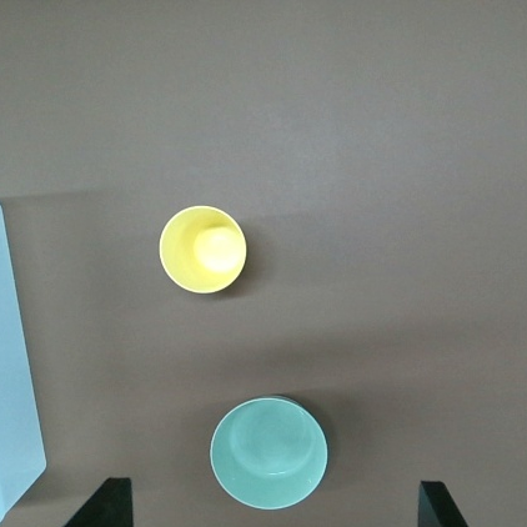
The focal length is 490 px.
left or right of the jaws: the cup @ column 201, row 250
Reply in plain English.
In the photo, the cup @ column 201, row 250 is found to the left of the gripper.
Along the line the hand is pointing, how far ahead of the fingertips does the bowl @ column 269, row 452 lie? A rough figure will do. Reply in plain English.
The forward distance from the fingertips along the tool axis to the bowl @ column 269, row 452 is 37 cm.
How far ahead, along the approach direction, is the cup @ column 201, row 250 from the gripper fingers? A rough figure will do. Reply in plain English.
The gripper's remaining advance to be level with the cup @ column 201, row 250 is 35 cm.
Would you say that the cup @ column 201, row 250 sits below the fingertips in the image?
No.
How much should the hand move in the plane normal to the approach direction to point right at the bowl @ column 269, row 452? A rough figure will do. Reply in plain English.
In the gripper frame, pointing the fingers straight at the bowl @ column 269, row 452 calls for a shift of 3 cm to the left and 14 cm down.
